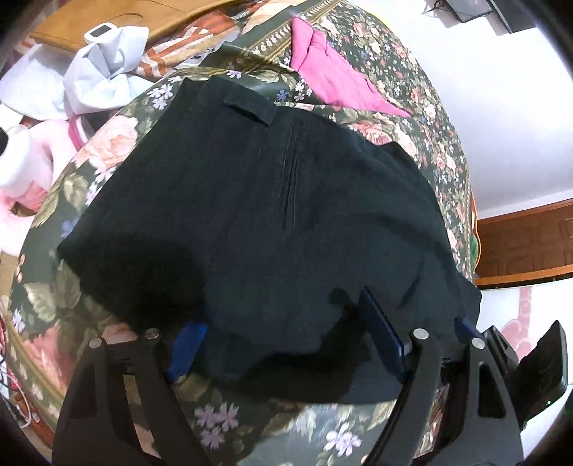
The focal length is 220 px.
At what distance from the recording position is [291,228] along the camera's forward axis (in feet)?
0.436

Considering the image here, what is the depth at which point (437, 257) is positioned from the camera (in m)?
0.167

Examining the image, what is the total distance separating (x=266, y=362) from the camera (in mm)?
98

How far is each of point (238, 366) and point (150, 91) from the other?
206 mm

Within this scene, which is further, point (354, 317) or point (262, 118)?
point (262, 118)

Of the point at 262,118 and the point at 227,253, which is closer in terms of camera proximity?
the point at 227,253

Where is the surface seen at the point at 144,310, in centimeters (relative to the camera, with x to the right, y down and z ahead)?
(-7.1, 3.9, 8.8)

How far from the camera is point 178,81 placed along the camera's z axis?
14.5 cm

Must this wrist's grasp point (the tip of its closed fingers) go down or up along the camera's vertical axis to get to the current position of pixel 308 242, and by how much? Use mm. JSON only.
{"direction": "up", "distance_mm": 28}

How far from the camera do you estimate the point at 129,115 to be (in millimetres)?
117

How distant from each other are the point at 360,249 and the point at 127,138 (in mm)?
180

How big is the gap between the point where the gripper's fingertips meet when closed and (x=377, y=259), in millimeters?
64

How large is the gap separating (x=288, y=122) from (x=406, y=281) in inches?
6.10

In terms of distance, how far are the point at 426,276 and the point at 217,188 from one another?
0.555 ft

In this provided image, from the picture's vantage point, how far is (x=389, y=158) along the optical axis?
0.213 m

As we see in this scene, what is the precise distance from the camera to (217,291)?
10.4 cm

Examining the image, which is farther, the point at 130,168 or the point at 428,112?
the point at 428,112

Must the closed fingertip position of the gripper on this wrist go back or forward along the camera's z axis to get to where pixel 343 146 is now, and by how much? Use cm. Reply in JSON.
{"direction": "forward", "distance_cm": 4.0}

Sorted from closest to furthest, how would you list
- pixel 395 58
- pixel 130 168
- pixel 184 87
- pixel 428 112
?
pixel 130 168, pixel 184 87, pixel 395 58, pixel 428 112

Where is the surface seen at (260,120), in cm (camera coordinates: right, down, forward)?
(-2.1, -8.5, 15.4)

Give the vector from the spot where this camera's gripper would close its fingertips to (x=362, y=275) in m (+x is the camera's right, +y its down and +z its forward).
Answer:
(0.047, -0.007, 0.002)

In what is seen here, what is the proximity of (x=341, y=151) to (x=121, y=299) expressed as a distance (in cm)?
18.2

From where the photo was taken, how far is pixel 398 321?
0.075 metres

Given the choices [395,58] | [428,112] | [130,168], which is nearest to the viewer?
[130,168]

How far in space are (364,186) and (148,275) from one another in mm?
158

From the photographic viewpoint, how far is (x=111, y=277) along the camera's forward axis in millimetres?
84

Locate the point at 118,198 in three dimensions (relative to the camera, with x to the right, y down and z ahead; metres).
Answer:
(-0.095, -0.018, 0.097)
